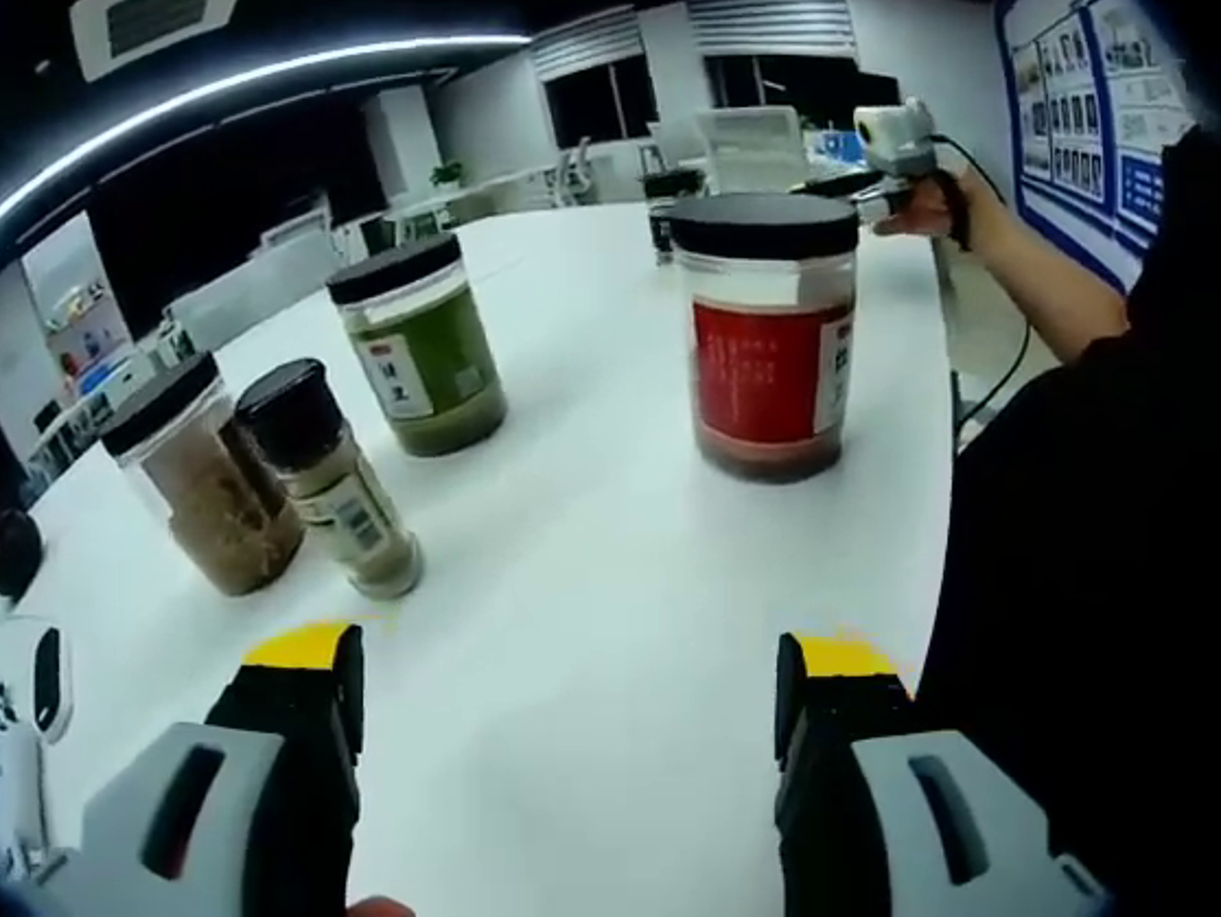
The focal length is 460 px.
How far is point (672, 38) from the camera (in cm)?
324.7
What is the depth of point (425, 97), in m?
5.13
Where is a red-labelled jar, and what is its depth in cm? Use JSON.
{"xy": [766, 261], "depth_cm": 14.6}
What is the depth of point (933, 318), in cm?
29.3
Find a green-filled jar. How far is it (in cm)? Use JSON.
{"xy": [405, 303], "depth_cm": 22.8}
